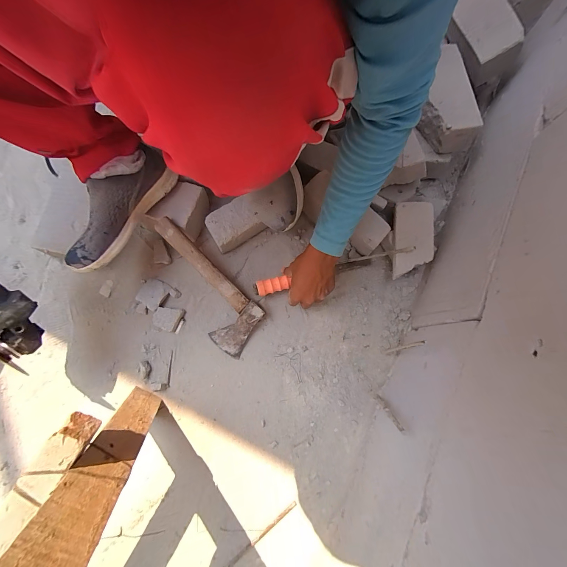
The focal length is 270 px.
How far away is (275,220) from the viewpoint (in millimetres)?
547

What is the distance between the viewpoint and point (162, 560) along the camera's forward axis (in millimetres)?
507

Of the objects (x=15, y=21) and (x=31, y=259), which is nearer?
(x=15, y=21)

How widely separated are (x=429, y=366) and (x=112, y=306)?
64.2cm

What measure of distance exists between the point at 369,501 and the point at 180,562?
0.387m

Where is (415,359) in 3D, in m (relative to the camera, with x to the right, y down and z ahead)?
(0.225, 0.129, 0.461)

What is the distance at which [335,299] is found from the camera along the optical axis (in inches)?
23.71

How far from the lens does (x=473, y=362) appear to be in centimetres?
32.5

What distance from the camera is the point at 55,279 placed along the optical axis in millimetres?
621

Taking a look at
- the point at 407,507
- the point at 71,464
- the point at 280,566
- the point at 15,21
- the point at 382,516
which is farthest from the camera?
the point at 280,566

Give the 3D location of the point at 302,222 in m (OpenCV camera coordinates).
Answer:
(0.044, -0.140, 0.621)

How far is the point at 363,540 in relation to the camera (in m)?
0.387

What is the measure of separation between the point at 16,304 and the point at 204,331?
30.6 cm

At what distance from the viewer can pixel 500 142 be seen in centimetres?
50.7

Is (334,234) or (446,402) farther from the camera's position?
(334,234)

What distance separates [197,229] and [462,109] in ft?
1.920

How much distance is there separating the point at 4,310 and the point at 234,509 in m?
0.522

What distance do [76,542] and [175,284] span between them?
0.444m

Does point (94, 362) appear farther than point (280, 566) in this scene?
Yes

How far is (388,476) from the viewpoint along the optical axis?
39.1 cm

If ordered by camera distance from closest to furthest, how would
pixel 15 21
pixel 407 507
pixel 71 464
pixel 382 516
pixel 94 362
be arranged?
pixel 15 21, pixel 71 464, pixel 407 507, pixel 382 516, pixel 94 362

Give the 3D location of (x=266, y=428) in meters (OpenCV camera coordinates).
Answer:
(-0.035, 0.294, 0.549)

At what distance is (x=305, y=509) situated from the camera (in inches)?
20.25
